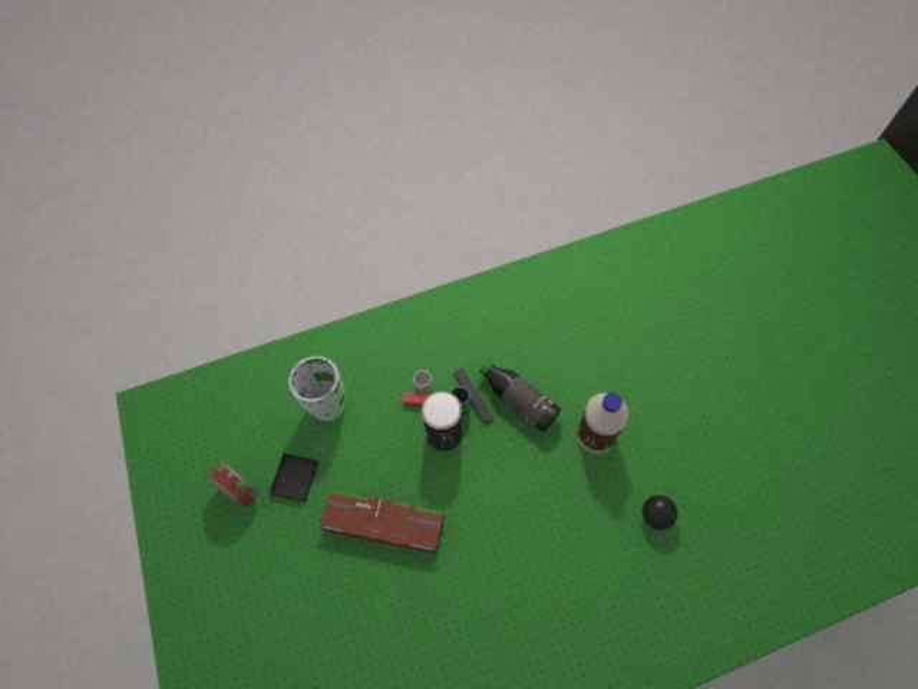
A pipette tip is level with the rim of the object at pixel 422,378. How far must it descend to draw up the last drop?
Approx. 1.0 inches.
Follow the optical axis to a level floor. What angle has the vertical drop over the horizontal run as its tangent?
Approx. 62 degrees.
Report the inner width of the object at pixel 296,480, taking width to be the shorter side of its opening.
Approx. 2.3 inches.
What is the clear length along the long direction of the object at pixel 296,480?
Approx. 2.7 inches.
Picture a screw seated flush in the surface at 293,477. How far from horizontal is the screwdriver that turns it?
Approx. 90 degrees.
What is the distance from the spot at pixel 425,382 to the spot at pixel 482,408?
Approx. 4.7 inches.
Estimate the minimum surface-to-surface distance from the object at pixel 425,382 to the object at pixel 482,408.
Approx. 1.9 inches.
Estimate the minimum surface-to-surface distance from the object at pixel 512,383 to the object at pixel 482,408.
Approx. 0.9 inches.
